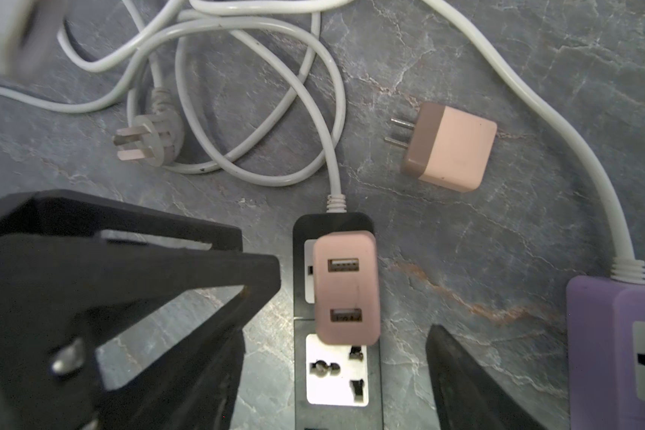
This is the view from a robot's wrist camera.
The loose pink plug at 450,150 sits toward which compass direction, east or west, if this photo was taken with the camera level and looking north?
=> east
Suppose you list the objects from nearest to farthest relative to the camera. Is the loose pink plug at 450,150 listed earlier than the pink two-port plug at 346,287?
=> no
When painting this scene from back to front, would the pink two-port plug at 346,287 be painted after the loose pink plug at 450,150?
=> yes
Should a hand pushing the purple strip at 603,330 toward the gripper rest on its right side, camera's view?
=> yes
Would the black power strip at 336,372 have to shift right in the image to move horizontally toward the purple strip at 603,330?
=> yes
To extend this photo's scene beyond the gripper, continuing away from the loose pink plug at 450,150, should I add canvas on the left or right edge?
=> left
